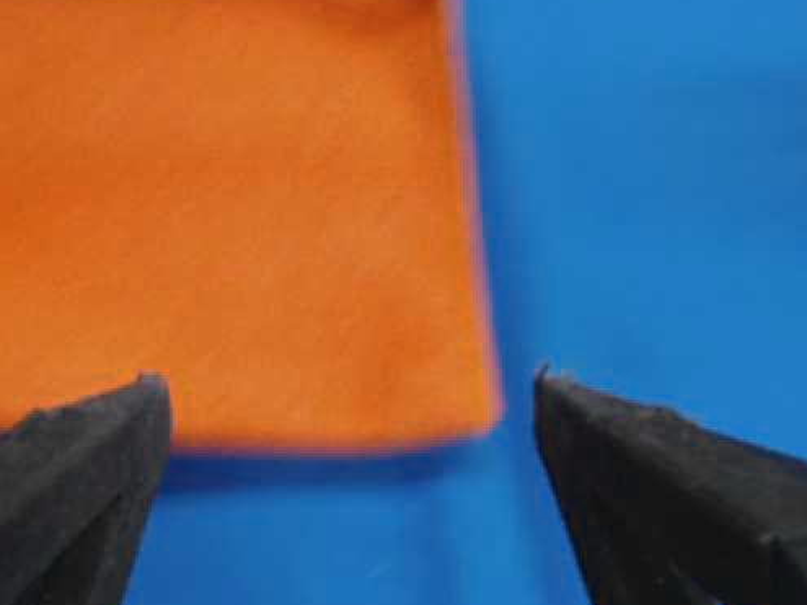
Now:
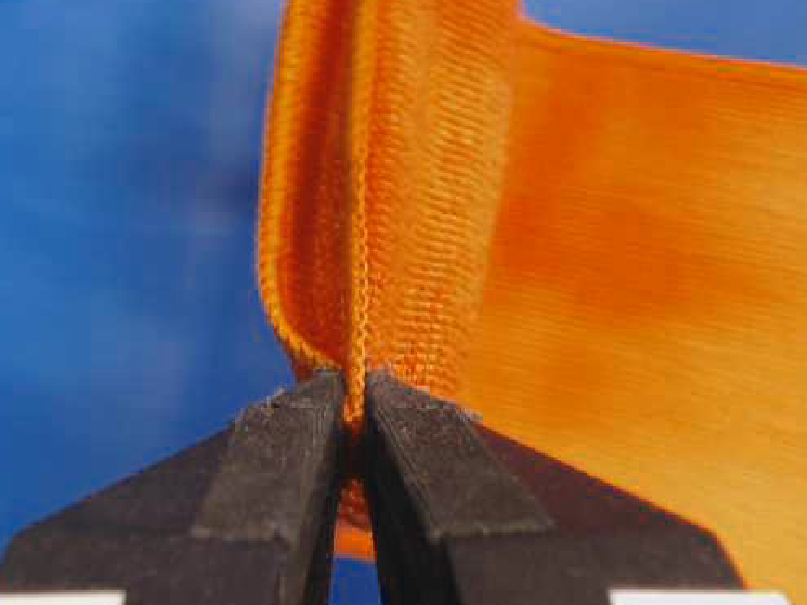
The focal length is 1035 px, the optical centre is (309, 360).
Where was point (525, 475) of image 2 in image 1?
on the gripper
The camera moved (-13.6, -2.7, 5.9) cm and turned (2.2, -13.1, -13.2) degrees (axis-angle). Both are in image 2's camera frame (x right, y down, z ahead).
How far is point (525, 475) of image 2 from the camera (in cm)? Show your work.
In image 1: it moves with the camera, so can't triangulate
Depth by eye: about 9.6 cm
